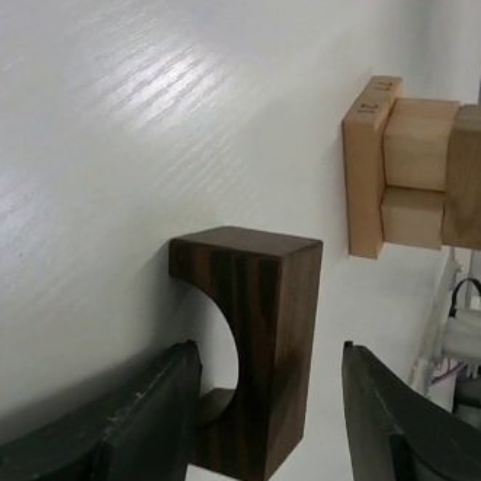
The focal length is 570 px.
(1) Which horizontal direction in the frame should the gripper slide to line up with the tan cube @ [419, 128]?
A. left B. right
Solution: B
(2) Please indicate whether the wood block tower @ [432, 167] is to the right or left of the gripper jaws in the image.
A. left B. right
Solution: B
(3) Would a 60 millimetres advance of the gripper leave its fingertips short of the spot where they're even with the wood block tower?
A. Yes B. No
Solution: A
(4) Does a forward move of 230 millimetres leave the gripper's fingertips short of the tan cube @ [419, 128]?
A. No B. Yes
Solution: A
